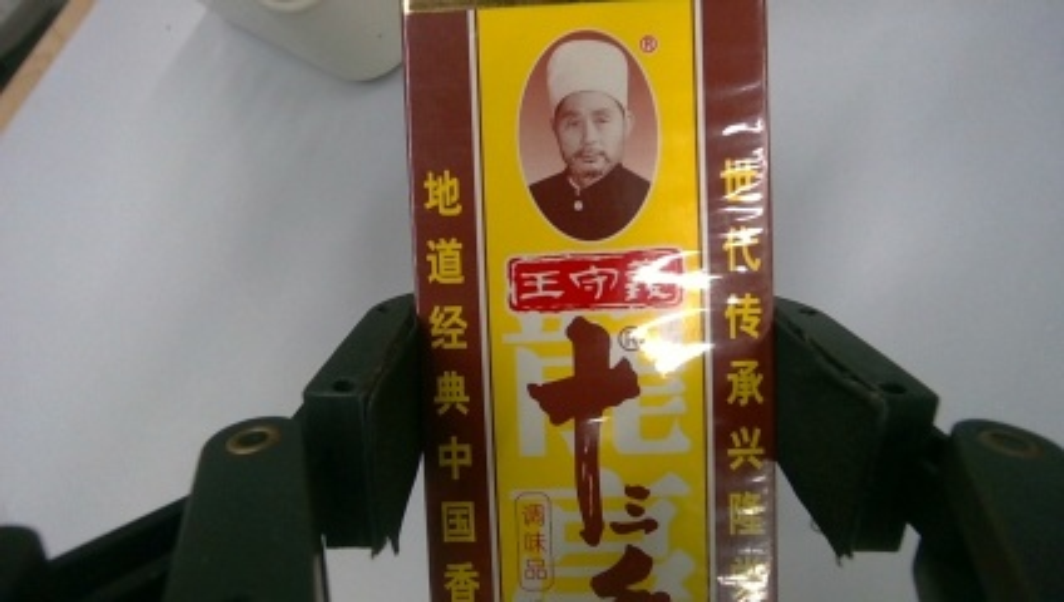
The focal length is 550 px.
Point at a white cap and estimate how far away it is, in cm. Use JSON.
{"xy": [588, 66], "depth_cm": 7.8}
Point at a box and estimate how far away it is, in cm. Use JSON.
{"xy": [588, 111], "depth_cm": 7.8}
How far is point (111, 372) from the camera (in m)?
0.221
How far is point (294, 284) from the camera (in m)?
0.205
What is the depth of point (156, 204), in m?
0.237
